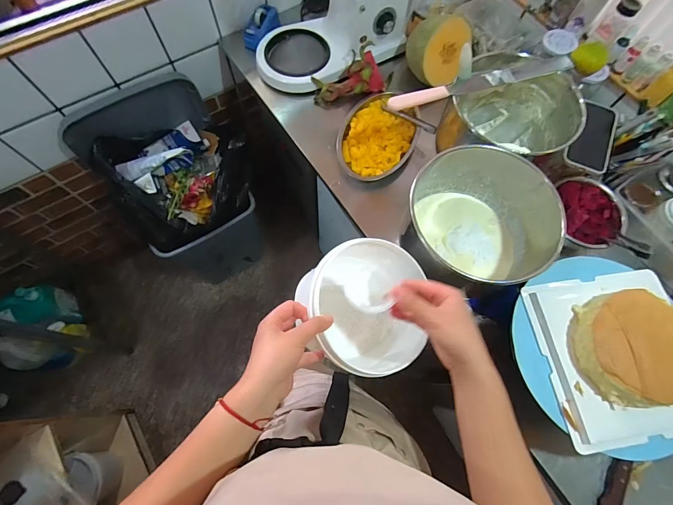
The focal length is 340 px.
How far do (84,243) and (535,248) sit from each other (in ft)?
4.756

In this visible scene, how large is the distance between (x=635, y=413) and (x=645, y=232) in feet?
1.290

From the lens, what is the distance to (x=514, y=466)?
0.355m

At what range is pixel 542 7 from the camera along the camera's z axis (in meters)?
0.774

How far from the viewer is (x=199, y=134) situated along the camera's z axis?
42.67 inches

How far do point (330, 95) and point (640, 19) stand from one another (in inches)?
25.08

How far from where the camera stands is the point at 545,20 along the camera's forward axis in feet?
2.566

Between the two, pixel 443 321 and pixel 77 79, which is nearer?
pixel 443 321

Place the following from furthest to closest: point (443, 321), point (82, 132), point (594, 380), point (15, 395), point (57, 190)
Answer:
point (15, 395)
point (57, 190)
point (82, 132)
point (594, 380)
point (443, 321)

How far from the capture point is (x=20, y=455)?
0.860 meters

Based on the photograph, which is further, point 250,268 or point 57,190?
point 250,268

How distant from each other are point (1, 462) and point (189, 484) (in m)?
0.909

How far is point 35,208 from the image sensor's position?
105.3 centimetres

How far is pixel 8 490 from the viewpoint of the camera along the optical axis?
814mm

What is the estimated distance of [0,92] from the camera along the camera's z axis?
0.765 meters

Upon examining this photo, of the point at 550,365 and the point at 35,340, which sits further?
the point at 35,340

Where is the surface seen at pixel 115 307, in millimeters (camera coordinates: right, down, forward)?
(-915, 229, 1406)

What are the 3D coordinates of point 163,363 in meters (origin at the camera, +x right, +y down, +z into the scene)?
(-0.699, 0.451, 1.378)

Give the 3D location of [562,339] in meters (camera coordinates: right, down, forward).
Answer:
(0.339, 0.130, 0.511)

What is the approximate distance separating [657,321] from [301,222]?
97.7 cm

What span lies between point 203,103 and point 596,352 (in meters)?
1.118

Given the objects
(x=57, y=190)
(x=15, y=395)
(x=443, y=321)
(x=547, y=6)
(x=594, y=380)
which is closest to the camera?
(x=443, y=321)

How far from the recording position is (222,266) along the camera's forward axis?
1452 millimetres
